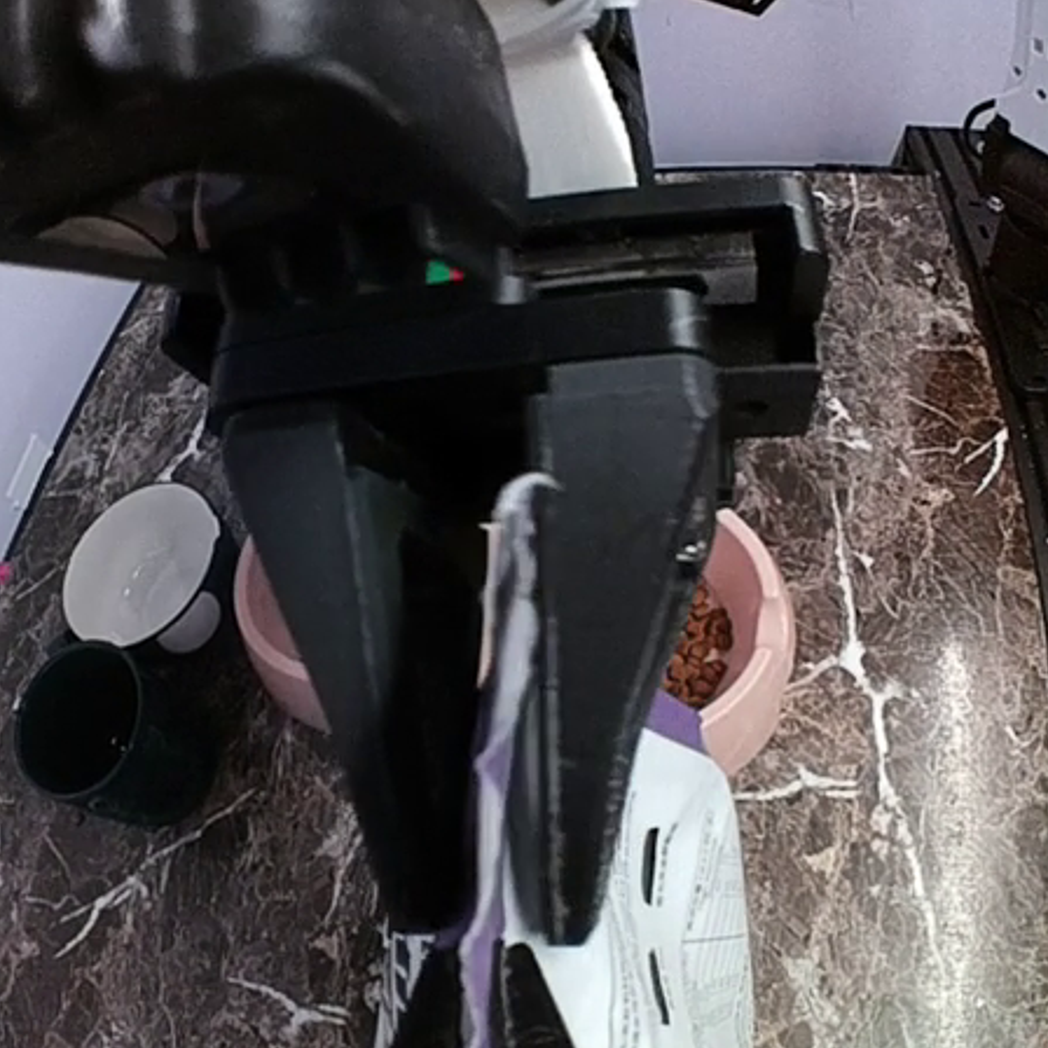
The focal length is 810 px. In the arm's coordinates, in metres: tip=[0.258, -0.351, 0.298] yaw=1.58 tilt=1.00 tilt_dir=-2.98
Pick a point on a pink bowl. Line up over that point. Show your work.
Pink bowl: pixel (740, 721)
Where the gripper would land: (625, 990)
Error right in the image ~ 0.063 m
Error up in the image ~ 0.112 m
Image right, in the arm's axes = (cos(yaw), sin(yaw)) = (cos(1.58), sin(1.58)) = (-0.009, 1.000)
Image up, in the arm's axes = (-sin(yaw), cos(yaw)) = (-1.000, -0.009)
Move = error right * image right + error up * image up = 0.063 * (-0.009, 1.000) + 0.112 * (-1.000, -0.009) = (-0.113, 0.062) m
Goal = tip + move = (0.258, -0.351) + (-0.113, 0.062) = (0.145, -0.289) m
Distance to move = sqrt((-0.113)**2 + 0.062**2) = 0.129 m
Lined up before the move (within 0.02 m)? 0.129 >= 0.02, so no
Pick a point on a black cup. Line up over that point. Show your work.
Black cup: pixel (99, 740)
Where the gripper would land: (625, 990)
Error right in the image ~ -0.282 m
Error up in the image ~ 0.133 m
Image right, in the arm's axes = (cos(yaw), sin(yaw)) = (cos(1.58), sin(1.58)) = (-0.009, 1.000)
Image up, in the arm's axes = (-sin(yaw), cos(yaw)) = (-1.000, -0.009)
Move = error right * image right + error up * image up = -0.282 * (-0.009, 1.000) + 0.133 * (-1.000, -0.009) = (-0.130, -0.283) m
Goal = tip + move = (0.258, -0.351) + (-0.130, -0.283) = (0.128, -0.634) m
Distance to move = sqrt((-0.130)**2 + (-0.283)**2) = 0.311 m
Lined up before the move (within 0.02 m)? 0.311 >= 0.02, so no
